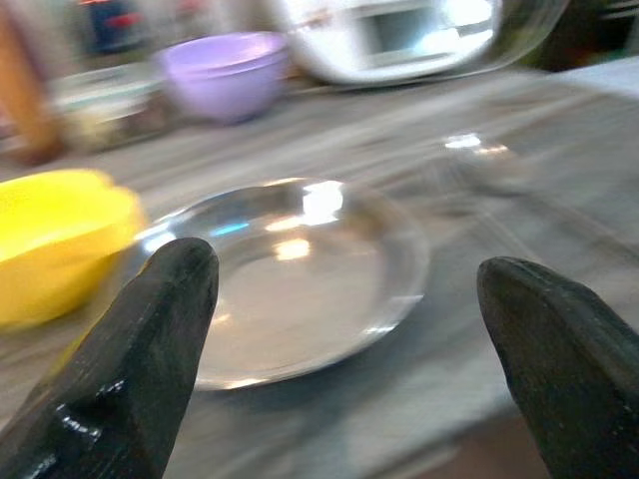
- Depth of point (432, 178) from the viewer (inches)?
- The camera is 12.6 inches from point (432, 178).
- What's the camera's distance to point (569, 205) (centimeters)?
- Maybe 28.2 centimeters.
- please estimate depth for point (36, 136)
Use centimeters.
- Somewhere near 42.1 centimeters.
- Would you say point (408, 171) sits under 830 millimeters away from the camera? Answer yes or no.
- Yes.
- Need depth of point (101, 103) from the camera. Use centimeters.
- Its depth is about 42.8 centimeters.
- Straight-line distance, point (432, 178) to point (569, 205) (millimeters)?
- Looks like 96 millimeters.
